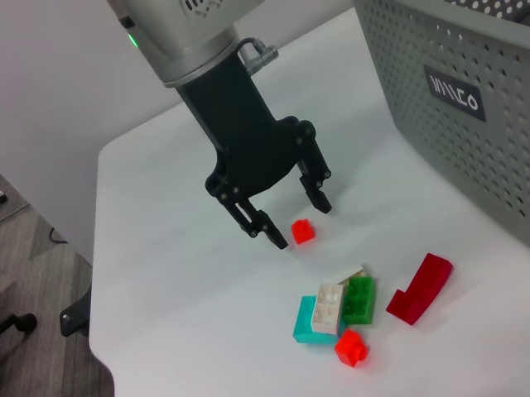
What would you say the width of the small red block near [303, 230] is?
1.7 centimeters
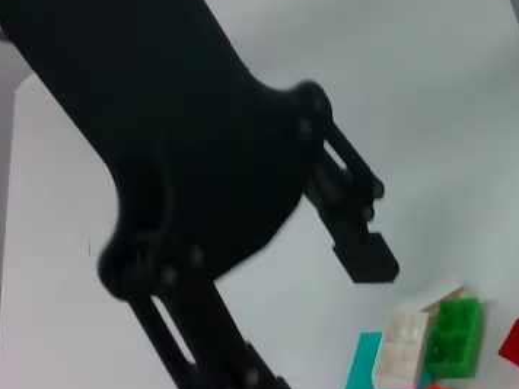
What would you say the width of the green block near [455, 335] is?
1.9 centimeters
